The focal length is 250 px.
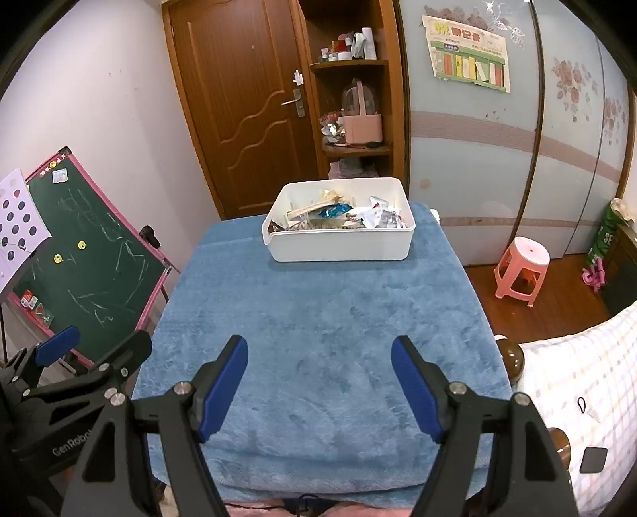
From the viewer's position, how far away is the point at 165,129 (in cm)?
107.5

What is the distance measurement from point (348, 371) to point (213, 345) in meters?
0.24

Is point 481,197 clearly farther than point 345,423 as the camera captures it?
Yes

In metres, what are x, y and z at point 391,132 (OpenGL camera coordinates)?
(0.293, 0.576, -0.837)

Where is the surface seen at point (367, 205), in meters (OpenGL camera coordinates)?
(0.135, 0.190, -0.653)

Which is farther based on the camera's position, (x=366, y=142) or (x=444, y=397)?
(x=366, y=142)

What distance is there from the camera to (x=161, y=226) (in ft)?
3.78

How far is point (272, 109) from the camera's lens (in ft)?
4.20

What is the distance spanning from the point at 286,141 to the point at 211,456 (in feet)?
5.41

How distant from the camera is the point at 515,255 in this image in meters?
0.96

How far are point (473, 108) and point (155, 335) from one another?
1.33 meters

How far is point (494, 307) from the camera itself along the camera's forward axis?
1.09 meters

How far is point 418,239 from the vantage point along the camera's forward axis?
532mm

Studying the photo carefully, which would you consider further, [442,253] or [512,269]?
[512,269]

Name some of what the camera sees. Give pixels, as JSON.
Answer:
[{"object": "checked bed cover", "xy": [577, 378]}, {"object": "pink stool", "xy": [522, 275]}]

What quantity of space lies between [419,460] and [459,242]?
1251mm

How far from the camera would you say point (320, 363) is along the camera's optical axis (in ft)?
1.17

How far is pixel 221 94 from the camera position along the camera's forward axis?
3.870ft
